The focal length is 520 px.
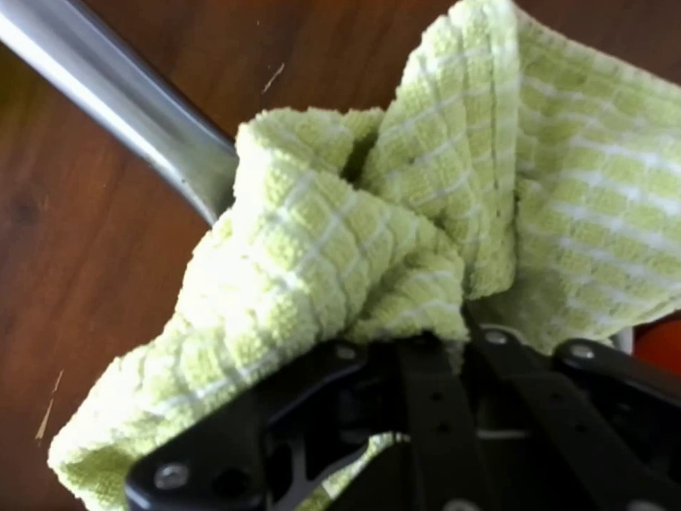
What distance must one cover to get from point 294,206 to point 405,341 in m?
0.04

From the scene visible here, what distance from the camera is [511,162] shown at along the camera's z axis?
0.14 meters

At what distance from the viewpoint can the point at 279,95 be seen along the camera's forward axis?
0.789 ft

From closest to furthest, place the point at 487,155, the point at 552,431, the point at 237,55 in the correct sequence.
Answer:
the point at 552,431, the point at 487,155, the point at 237,55

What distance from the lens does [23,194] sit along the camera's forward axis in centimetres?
24.4

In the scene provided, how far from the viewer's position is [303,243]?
11.3cm

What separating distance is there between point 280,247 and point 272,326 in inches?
0.68

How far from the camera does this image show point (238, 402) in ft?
0.34

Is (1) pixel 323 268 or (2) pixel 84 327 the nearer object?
(1) pixel 323 268

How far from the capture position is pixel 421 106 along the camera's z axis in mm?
132

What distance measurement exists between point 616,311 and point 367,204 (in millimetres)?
82

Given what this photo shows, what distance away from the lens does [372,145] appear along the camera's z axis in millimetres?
143

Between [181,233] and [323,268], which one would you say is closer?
[323,268]

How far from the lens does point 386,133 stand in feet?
0.45

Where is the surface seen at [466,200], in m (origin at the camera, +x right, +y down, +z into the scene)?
(0.033, -0.015, 0.139)

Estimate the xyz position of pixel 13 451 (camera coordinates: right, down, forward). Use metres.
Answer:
(-0.172, 0.103, 0.272)

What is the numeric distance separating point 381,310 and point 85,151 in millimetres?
183

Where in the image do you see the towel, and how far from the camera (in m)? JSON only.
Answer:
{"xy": [387, 248], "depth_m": 0.126}
